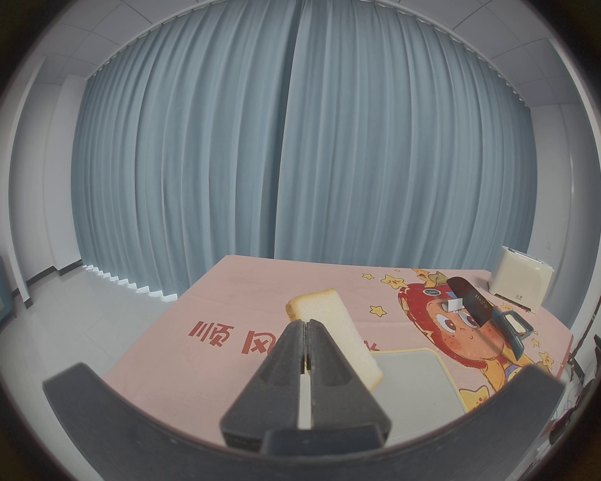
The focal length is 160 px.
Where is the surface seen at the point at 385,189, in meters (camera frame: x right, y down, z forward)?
(0.525, -0.317, 0.910)

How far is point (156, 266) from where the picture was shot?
1.15 metres

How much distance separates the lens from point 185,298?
291mm

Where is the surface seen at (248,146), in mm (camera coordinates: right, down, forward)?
(-306, -558, 855)

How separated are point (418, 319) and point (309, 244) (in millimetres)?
784

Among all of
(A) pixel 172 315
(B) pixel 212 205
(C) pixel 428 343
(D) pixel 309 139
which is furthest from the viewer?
(B) pixel 212 205

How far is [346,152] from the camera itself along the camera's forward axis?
87.1 centimetres

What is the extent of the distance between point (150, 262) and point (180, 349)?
5.031 feet

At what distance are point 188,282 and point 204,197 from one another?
757 millimetres

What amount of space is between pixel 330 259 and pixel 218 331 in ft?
2.98

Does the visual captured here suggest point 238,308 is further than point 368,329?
Yes

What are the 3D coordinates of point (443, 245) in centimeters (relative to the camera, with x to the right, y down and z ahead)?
(111.1, 3.3, 102.0)

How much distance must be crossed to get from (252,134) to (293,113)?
0.27 metres

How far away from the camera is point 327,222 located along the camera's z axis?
3.353 ft

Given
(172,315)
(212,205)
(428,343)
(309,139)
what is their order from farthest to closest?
(212,205) → (309,139) → (172,315) → (428,343)

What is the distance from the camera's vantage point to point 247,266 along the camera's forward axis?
0.47m

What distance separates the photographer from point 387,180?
0.89m

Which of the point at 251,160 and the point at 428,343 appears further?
the point at 251,160

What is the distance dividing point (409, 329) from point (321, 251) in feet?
2.71

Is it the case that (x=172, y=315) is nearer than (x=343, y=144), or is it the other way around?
(x=172, y=315)

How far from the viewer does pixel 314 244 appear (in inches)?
40.71

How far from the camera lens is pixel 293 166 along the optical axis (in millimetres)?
891

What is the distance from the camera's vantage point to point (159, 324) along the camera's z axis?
21.0 centimetres
